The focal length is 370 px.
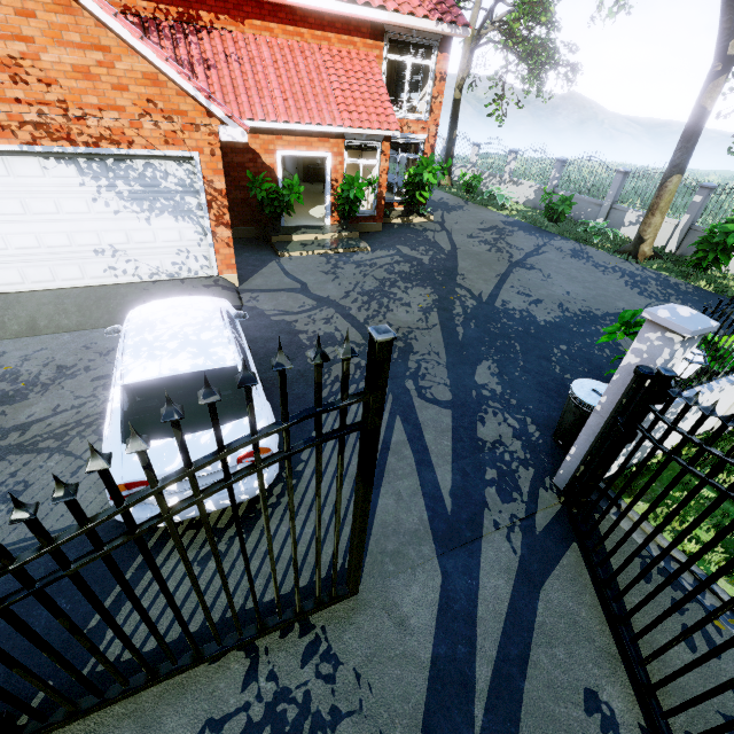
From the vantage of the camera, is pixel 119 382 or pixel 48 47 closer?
pixel 119 382

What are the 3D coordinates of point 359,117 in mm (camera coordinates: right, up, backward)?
(-235, 7864, -11570)

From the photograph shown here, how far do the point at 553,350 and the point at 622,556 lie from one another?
4.51 meters

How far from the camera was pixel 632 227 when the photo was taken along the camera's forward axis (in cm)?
1559

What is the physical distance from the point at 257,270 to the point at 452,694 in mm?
9581

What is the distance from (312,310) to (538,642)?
6.91 metres

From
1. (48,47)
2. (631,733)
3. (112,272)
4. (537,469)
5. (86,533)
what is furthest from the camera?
(112,272)

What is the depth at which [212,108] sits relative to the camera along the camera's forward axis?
6734 mm

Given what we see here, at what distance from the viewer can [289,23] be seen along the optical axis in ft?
36.9

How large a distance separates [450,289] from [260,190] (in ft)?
20.0

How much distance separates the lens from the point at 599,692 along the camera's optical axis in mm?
3123

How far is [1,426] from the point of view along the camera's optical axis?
16.2 ft

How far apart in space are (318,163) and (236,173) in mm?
9147

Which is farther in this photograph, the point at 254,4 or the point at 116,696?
the point at 254,4

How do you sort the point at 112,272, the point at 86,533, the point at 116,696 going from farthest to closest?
the point at 112,272 > the point at 116,696 > the point at 86,533

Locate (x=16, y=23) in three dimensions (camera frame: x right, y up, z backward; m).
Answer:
(-5.24, 5.13, -5.48)

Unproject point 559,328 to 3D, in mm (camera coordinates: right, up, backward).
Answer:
(4498, 900, -8594)

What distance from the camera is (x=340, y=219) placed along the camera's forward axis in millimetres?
13172

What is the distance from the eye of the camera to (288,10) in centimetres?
1109

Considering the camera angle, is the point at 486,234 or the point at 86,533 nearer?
the point at 86,533

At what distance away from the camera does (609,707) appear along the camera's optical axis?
3047 millimetres

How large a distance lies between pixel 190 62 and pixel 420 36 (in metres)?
7.91

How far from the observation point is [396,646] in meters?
3.27
